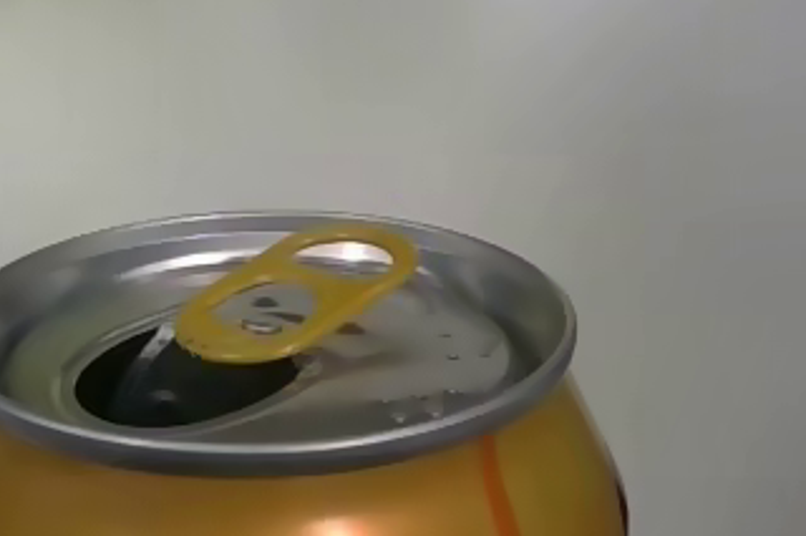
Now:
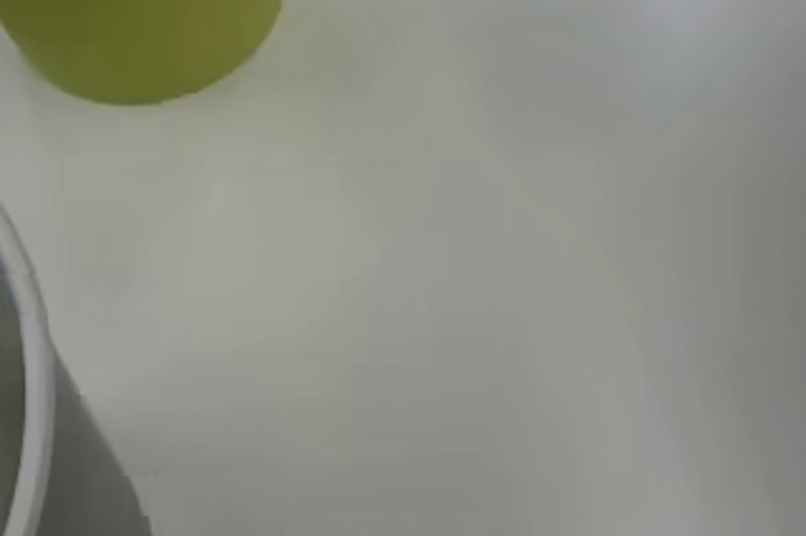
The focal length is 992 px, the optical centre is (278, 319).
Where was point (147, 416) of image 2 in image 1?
out of view
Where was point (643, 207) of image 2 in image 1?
[446, 179]
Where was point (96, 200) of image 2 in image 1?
out of view
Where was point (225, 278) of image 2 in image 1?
out of view
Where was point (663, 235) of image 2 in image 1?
[462, 213]
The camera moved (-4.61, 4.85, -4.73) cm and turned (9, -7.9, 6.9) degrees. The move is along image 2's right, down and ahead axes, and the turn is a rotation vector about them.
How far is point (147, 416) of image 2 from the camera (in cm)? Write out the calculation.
Match in image 1: out of view, so can't triangulate
Depth by eye ≈ 46.1 cm
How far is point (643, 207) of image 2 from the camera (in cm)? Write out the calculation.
Match in image 1: (446, 179)
Lens distortion: small
With the camera's turn undone = (446, 179) rotated by (-9, 7.9, -6.9) degrees = (579, 306)
Shift in y = 306 - 207 = 99 px
Pixels from centre = 306 - 319 = -13 px
Depth = (focal length × move down - pixels from centre × move ahead) / shift = (992 × 4.85 - (-13) × (-4.73)) / 99 = (4811.2 - 61.49) / 99 = 4749.71 / 99 = 48.0 cm
